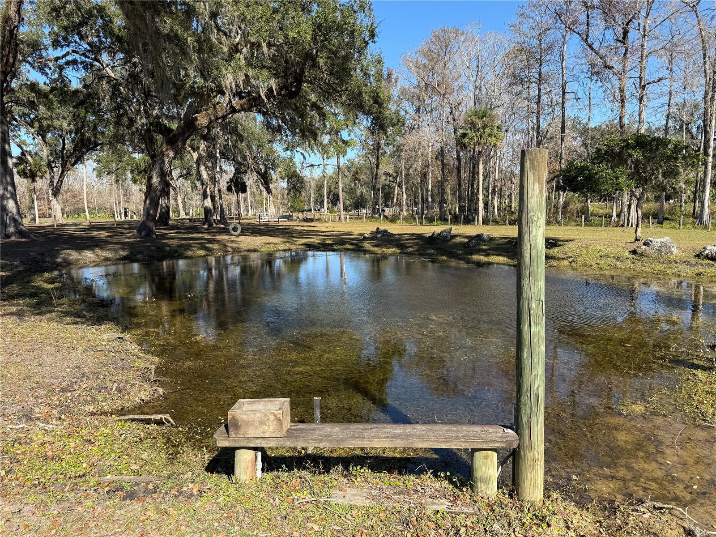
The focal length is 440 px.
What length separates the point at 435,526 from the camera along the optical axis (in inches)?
126

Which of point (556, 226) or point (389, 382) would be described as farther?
point (556, 226)

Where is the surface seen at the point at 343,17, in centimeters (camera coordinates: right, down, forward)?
(-51, -905, 1568)

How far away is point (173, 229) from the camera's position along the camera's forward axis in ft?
100

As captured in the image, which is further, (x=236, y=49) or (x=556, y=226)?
(x=556, y=226)

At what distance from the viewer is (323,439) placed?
3.70 metres

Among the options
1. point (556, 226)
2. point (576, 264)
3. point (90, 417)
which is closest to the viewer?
point (90, 417)

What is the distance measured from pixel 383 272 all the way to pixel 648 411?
11.4 metres

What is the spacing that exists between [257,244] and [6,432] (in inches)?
812

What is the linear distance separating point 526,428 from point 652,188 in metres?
18.2

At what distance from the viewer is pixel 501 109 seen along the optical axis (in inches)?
1553

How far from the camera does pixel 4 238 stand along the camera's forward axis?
1828cm

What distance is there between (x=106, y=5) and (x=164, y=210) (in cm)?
1686

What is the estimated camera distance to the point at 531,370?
3.69 m

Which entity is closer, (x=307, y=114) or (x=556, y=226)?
(x=307, y=114)

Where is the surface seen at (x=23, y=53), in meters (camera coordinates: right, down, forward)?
(-15.64, -10.03, 20.36)

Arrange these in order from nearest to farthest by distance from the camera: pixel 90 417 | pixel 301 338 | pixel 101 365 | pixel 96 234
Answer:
1. pixel 90 417
2. pixel 101 365
3. pixel 301 338
4. pixel 96 234

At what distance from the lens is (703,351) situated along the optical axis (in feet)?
23.5

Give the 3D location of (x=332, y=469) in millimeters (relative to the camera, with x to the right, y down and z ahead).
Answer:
(-231, 1840, 3982)

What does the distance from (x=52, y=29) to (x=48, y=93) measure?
4.27 metres

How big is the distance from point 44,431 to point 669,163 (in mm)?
20303

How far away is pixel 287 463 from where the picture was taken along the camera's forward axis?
13.6 ft

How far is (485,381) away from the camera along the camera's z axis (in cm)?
621
